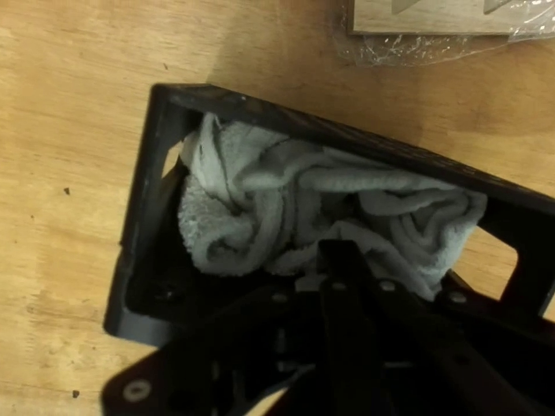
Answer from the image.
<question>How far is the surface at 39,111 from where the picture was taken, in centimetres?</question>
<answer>Maybe 23.8cm.</answer>
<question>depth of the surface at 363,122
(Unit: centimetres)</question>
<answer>Roughly 25.2cm from the viewpoint.</answer>
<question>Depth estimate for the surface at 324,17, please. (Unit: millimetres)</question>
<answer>The camera is 236mm from the surface at 324,17.</answer>
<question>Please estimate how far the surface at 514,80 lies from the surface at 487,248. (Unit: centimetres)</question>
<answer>~10.4cm</answer>
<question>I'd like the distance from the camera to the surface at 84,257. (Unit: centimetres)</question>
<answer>Approximately 26.2cm.</answer>
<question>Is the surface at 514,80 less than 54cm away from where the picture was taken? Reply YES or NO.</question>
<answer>YES</answer>
